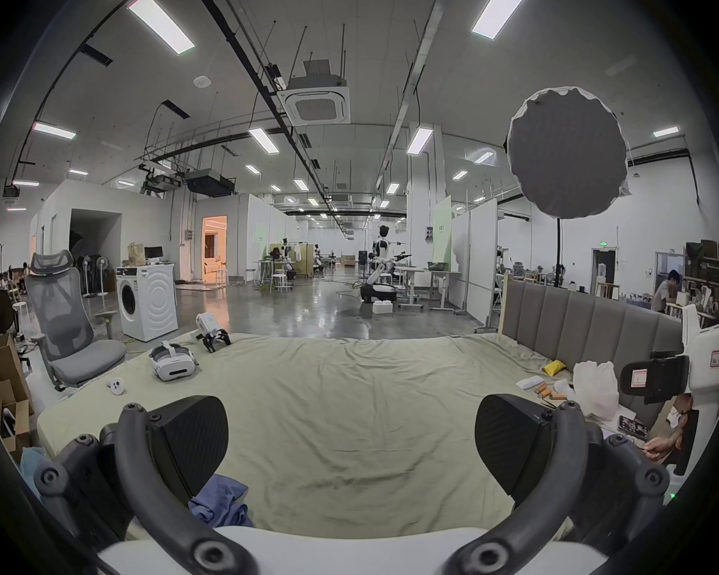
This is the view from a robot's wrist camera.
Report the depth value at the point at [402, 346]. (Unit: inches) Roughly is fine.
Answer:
44 in
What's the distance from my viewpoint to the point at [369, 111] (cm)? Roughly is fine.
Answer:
489 cm
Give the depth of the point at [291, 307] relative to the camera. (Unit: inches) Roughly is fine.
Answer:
154 in
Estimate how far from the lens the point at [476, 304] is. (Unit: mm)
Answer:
3140 mm
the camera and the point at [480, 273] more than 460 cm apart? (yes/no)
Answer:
no
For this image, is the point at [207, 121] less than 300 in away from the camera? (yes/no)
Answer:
yes
